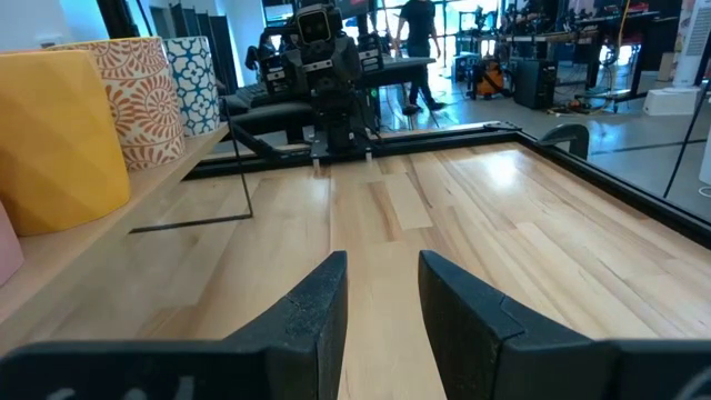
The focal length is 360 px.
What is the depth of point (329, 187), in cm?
63.0
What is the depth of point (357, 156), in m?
0.76
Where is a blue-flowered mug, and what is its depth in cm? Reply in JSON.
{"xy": [186, 49], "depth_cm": 38.1}
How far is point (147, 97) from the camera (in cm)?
29.9
